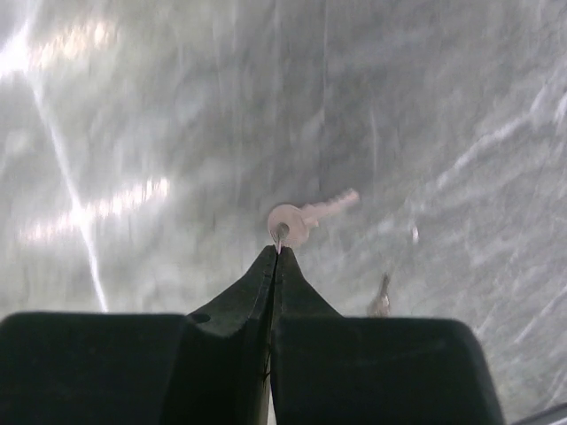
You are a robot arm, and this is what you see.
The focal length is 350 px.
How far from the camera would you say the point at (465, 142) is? 16.1 cm.
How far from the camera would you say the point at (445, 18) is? 13.1 cm.
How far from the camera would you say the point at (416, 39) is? 13.2 cm.
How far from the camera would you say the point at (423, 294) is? 20.9 cm.
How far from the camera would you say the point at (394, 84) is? 13.9 cm.
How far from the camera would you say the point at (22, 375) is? 3.0 cm.
